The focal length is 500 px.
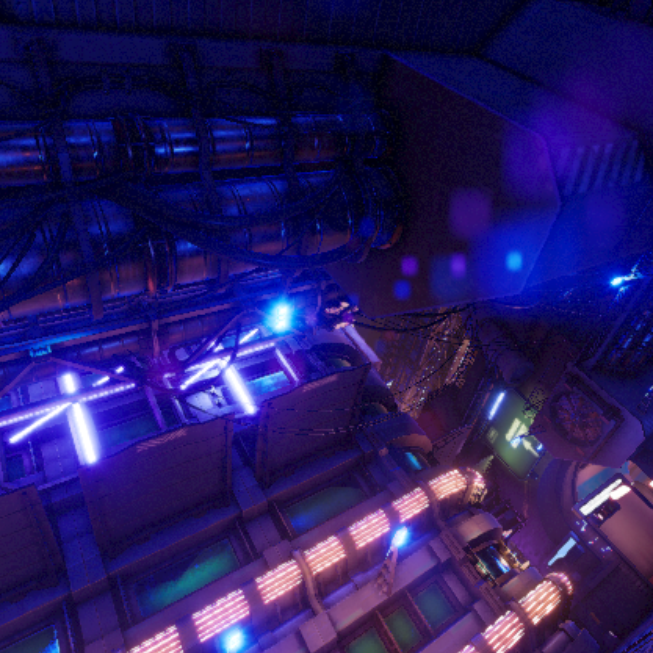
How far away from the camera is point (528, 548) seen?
4733 centimetres

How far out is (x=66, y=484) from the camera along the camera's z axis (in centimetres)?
1737

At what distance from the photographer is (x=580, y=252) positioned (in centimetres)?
857

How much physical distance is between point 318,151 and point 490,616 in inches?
590

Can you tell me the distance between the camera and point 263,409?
16.0m

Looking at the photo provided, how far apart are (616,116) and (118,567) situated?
17466 mm

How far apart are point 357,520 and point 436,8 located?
51.1 ft

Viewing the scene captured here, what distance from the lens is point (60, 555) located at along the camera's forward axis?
15379 millimetres

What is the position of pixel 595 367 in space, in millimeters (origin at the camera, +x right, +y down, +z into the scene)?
(18020, 2664, 31975)

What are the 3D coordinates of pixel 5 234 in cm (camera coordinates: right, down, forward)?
(-393, -117, 656)

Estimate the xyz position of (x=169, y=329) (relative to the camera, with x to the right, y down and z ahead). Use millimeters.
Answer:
(-4161, 31, 14108)

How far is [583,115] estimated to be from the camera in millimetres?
8655

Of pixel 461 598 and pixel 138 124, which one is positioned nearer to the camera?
pixel 138 124

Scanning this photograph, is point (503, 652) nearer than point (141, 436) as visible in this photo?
Yes

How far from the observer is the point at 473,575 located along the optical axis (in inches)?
660

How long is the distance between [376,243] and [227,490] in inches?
416

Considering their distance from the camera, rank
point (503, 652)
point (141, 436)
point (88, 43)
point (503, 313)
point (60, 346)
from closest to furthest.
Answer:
point (88, 43) → point (60, 346) → point (503, 652) → point (141, 436) → point (503, 313)

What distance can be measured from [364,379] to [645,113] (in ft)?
38.7

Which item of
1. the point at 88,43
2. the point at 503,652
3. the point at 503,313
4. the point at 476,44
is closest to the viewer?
the point at 88,43

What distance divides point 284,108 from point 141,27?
2.41 meters

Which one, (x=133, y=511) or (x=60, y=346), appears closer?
(x=60, y=346)

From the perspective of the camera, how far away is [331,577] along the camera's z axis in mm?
16611

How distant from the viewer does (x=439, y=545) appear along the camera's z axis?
17342 mm
